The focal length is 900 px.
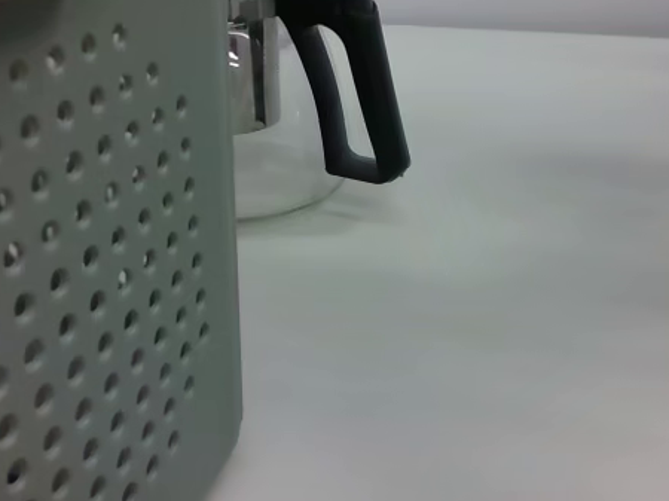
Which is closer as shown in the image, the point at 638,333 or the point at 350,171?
the point at 638,333

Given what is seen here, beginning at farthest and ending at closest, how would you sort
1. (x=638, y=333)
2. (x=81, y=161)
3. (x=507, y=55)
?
(x=507, y=55) > (x=638, y=333) > (x=81, y=161)

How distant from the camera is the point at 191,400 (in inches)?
9.21

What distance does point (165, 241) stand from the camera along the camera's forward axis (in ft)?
0.69

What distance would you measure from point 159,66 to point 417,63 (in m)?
0.52

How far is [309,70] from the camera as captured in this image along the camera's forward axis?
421 mm

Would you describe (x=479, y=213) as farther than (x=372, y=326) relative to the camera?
Yes

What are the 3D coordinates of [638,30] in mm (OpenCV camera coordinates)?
(249, -181, 758)

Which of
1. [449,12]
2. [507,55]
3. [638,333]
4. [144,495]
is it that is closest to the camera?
[144,495]

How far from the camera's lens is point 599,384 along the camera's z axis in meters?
0.32

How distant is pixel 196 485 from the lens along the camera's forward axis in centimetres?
24.6

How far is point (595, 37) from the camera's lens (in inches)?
29.14

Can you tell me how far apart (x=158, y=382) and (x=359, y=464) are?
8.8cm

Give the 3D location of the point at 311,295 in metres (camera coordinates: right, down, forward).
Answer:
(-0.010, 0.019, 0.378)

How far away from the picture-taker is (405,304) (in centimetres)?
36.9

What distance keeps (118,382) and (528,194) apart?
1.013 feet

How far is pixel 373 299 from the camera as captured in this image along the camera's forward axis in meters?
0.37

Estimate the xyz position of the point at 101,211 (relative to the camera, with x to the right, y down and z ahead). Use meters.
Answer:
(-0.048, -0.008, 0.185)

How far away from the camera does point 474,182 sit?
18.96 inches

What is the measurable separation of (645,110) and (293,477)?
39.6 cm

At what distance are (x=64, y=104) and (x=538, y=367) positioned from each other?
0.21m

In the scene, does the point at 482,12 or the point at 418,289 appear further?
the point at 482,12

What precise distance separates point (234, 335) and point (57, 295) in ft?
0.28
